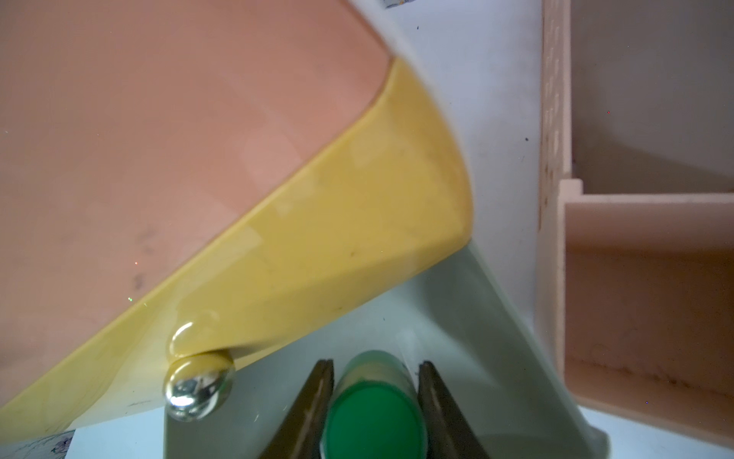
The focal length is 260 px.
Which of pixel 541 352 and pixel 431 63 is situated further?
pixel 431 63

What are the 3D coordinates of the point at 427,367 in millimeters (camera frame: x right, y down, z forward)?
(20, 44, 87)

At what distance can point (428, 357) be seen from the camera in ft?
0.62

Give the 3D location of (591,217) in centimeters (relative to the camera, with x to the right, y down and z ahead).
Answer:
(8.9, -0.4, 10.2)

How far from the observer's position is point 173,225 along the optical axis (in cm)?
4.4

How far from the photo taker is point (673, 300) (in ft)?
0.45

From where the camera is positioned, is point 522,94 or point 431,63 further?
point 431,63

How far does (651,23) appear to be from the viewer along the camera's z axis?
17.0 cm

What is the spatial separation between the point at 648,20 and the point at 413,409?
26.7 centimetres

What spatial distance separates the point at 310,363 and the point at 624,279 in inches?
8.99

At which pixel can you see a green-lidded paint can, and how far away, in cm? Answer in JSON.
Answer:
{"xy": [375, 417], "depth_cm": 7.1}

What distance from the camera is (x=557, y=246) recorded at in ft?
0.30

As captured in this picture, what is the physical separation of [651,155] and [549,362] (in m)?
0.15

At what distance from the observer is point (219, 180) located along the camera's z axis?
4.1cm

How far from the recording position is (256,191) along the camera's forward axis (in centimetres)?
4.2

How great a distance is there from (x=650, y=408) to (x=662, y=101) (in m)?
0.17

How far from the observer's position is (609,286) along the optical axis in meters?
0.15

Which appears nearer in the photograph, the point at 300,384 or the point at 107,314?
the point at 107,314
